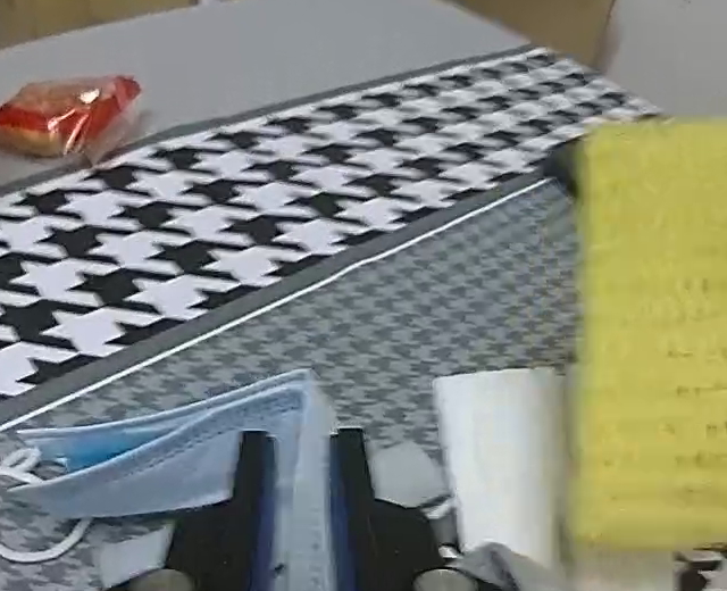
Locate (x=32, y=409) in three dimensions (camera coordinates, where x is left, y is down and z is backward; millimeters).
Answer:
(110, 39, -213)

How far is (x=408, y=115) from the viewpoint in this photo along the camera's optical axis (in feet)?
1.339

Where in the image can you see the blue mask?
(178,455)

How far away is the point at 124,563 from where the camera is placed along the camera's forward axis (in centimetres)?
17.0

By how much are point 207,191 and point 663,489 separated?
239 millimetres

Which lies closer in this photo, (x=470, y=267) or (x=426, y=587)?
(x=426, y=587)

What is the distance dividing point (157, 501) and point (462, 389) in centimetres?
11.5

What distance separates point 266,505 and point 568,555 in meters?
0.140

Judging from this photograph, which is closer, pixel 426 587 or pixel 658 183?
pixel 426 587

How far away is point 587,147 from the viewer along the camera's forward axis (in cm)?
18.3

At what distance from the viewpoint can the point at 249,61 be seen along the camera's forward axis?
428 millimetres

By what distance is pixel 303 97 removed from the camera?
1.326 ft

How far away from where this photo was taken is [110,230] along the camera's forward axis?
28.7 cm

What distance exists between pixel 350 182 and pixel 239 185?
0.055 metres

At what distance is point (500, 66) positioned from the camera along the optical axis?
494mm

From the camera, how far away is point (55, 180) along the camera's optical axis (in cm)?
30.7

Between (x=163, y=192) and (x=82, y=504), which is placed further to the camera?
(x=163, y=192)

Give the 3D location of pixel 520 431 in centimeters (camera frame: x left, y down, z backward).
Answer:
(-5.5, 4.7, -23.4)
